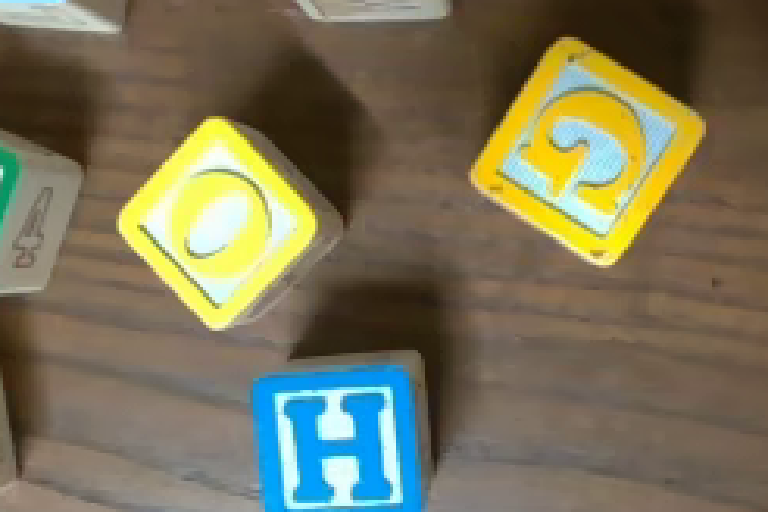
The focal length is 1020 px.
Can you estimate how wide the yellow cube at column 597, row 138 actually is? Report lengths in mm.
30 millimeters or so.
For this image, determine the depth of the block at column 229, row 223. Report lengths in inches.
Maybe 7.5 inches.
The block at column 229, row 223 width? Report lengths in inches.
About 1.3 inches.
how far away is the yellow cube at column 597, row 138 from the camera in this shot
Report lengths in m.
0.175 meters or so.
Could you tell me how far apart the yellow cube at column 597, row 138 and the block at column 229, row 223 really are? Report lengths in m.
Just about 0.068 meters.
